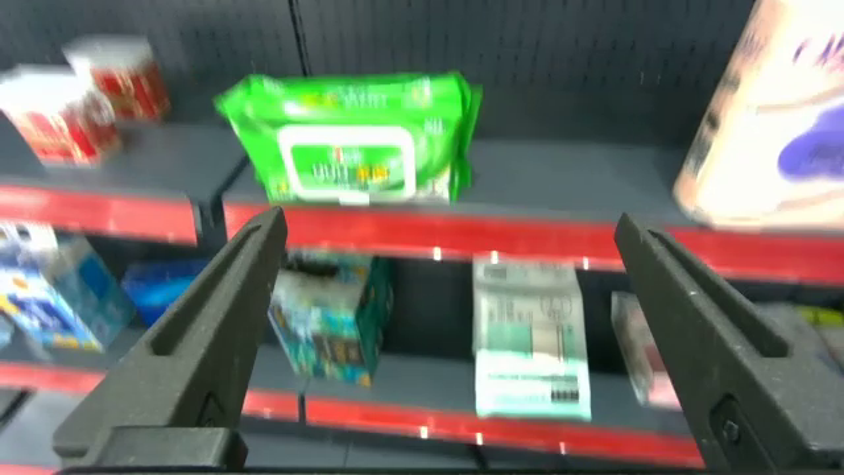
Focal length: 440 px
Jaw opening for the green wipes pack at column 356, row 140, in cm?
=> 11.0 cm
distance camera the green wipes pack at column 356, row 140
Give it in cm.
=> 35.2 cm
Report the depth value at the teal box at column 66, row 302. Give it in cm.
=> 65.5 cm
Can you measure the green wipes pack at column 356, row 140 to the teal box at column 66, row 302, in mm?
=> 595 mm
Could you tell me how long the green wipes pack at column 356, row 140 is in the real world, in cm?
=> 19.3 cm
